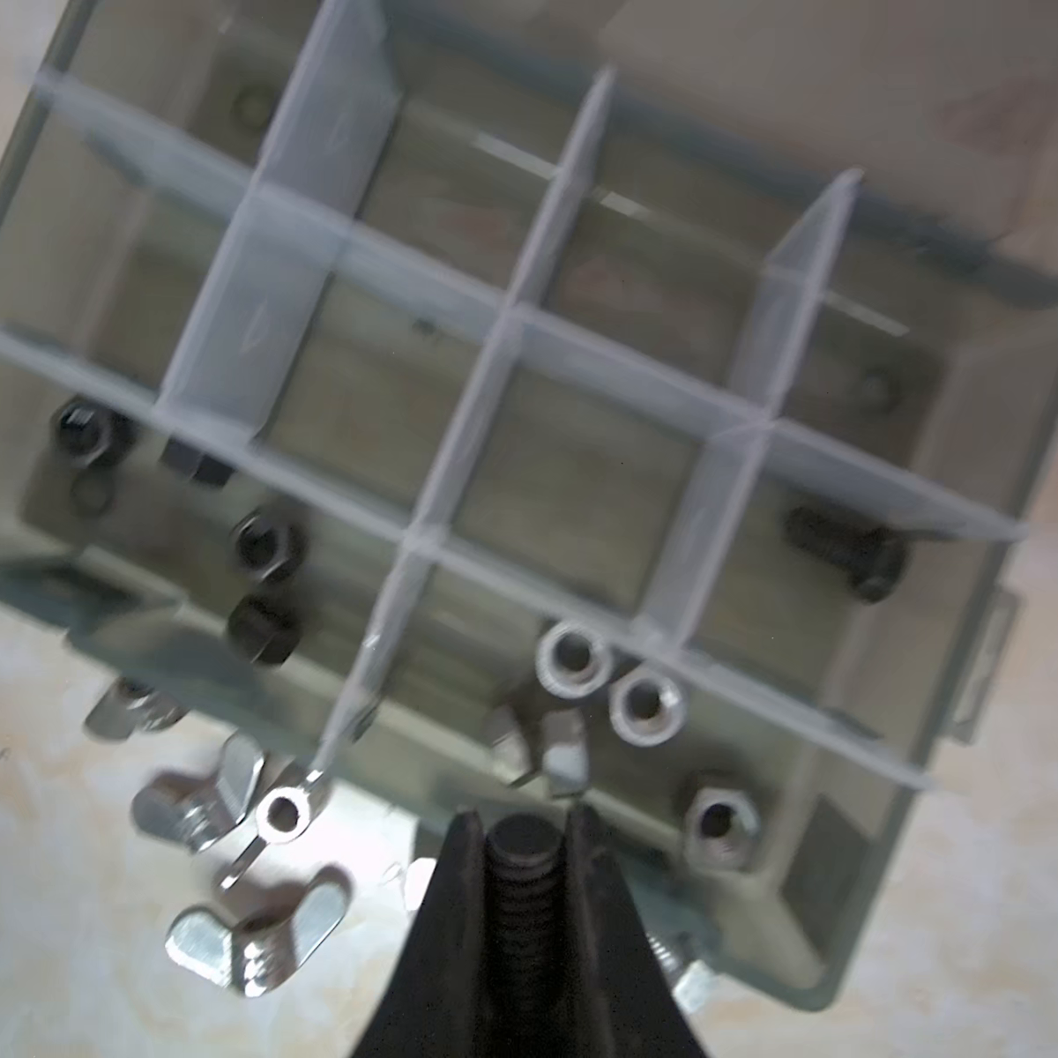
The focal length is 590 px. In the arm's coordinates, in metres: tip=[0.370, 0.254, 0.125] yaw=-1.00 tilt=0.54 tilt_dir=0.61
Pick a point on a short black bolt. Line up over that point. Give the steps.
Short black bolt: at (869, 556)
Spot straight below the gripper: (536, 854)
Error right in the picture ~ 0.102 m
Error up in the picture ~ 0.046 m
Picture right, in the arm's axes = (cos(yaw), sin(yaw)) = (cos(-1.00), sin(-1.00)) = (0.540, -0.841)
Picture up, in the arm's axes = (-sin(yaw), cos(yaw)) = (0.841, 0.540)
Move = error right * picture right + error up * picture up = 0.102 * (0.540, -0.841) + 0.046 * (0.841, 0.540) = (0.094, -0.061) m
Goal = tip + move = (0.370, 0.254) + (0.094, -0.061) = (0.464, 0.193) m
Length of the move = sqrt(0.094**2 + (-0.061)**2) = 0.112 m
Lined up already (within 0.02 m)? 0.112 >= 0.02, so no
